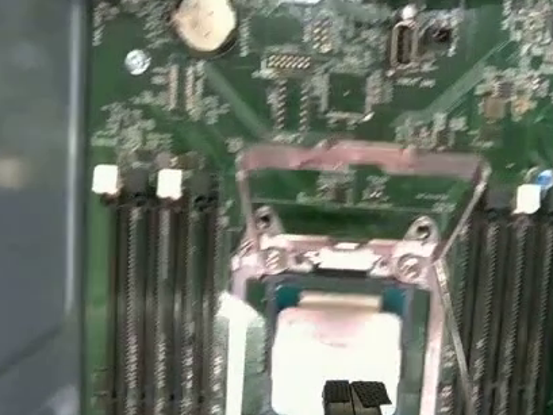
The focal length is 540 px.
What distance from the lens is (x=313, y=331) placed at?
0.613 ft

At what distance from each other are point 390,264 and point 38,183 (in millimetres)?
117

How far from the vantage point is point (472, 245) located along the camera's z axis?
0.186m

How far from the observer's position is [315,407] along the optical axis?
189mm

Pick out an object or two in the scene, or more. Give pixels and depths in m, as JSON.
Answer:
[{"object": "cpu", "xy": [334, 358], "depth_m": 0.187}, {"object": "green motherboard", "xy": [335, 85], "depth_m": 0.185}]

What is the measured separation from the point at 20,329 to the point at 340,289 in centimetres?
10.0

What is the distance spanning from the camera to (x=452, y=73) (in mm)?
181

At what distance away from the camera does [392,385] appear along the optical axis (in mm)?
186

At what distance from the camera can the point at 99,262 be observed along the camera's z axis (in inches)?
7.68

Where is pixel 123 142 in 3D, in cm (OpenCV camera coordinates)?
(-5.3, -2.3, 19.2)

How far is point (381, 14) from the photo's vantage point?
0.181 metres

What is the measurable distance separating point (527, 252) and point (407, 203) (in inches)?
1.80

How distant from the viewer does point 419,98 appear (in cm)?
18.3

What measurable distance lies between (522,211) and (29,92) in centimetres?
16.1

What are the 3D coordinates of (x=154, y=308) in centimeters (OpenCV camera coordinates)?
(-4.3, 3.6, 19.6)
